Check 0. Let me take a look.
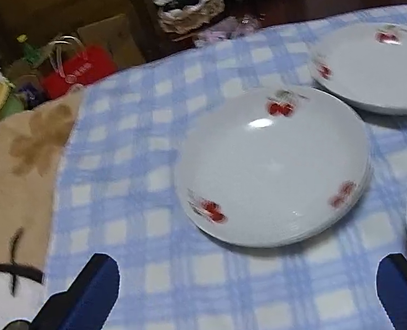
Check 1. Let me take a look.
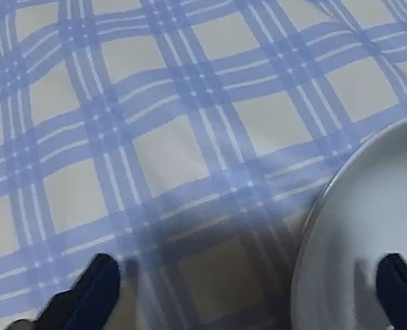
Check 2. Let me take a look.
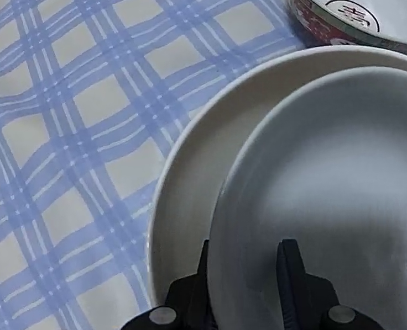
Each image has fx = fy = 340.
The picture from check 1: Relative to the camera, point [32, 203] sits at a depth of 0.15 meters.
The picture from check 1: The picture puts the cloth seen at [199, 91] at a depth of 0.16 meters.
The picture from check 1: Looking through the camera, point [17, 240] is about 0.14 meters away.
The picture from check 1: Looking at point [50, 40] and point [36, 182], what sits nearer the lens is point [36, 182].
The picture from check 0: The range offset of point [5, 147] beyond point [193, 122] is 0.13 meters.
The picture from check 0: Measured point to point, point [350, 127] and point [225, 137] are 0.13 meters apart.
